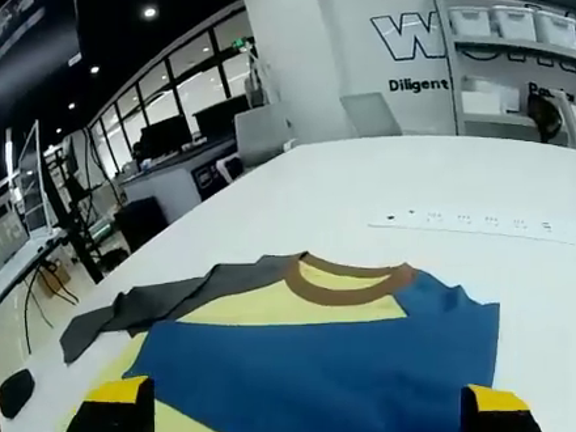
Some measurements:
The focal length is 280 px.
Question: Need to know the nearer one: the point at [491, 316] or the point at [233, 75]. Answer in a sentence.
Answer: Of the point at [233, 75] and the point at [491, 316], the one nearer the lens is the point at [491, 316].

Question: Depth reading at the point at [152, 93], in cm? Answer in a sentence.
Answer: The photo places the point at [152, 93] at a depth of 400.3 cm.

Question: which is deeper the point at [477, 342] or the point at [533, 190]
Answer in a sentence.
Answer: When the point at [477, 342] and the point at [533, 190] are compared by camera distance, the farther is the point at [533, 190].

